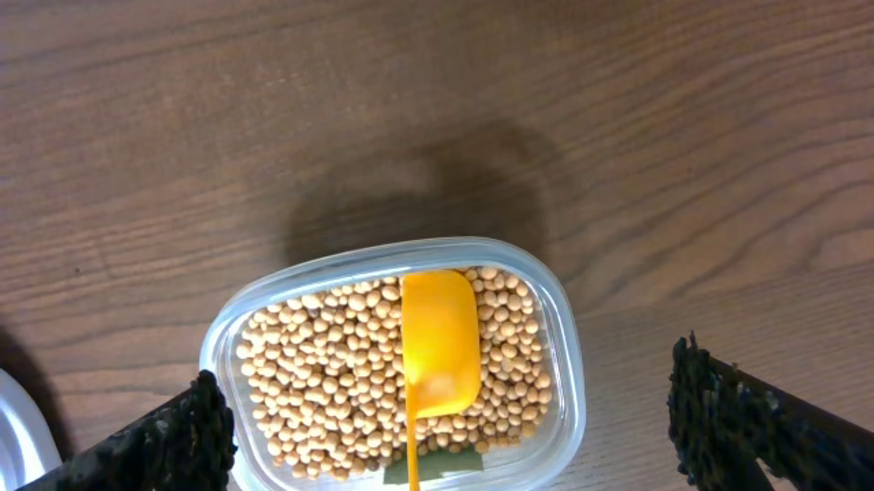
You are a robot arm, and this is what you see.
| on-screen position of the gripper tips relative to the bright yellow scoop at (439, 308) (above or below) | Below. |
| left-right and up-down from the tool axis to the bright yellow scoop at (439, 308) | 2 mm to the right / 34 mm down. |
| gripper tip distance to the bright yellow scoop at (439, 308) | 96 mm. |
